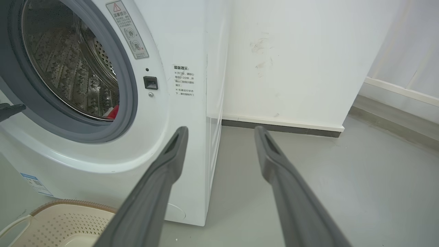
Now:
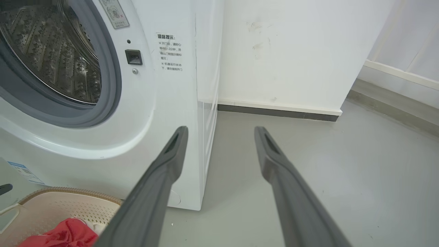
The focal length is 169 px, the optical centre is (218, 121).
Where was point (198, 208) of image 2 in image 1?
[202, 224]
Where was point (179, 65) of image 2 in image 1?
[191, 91]
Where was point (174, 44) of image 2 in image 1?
[188, 73]
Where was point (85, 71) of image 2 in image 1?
[98, 88]
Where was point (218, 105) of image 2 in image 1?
[223, 120]
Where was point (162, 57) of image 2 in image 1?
[176, 84]
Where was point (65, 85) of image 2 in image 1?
[79, 101]
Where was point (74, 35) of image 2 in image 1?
[90, 55]
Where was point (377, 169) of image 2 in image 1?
[381, 186]
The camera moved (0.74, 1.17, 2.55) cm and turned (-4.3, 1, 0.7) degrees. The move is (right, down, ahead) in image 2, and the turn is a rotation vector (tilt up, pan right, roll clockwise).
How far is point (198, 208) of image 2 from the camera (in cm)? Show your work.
Match in image 1: (202, 224)
Lens distortion: small
Corrected for the turn = (202, 224) rotated by (4.3, -1, -0.7) degrees = (201, 208)
Parallax in x = 201 - 198 = 3 px, too small to triangulate
Estimated depth: about 51.6 cm
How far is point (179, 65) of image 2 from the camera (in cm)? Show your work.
Match in image 1: (191, 91)
Lens distortion: small
Corrected for the turn = (191, 91) rotated by (4.3, -1, -0.7) degrees = (187, 78)
Parallax in y = 78 - 65 = 13 px
Pixels from centre = 78 - 121 = -43 px
Depth = (focal length * move down - pixels from centre * move ahead) / parallax = (169 * 1.17 - (-43) * 2.55) / 13 = (197.73 - (-109.65)) / 13 = 307.38 / 13 = 23.6 cm
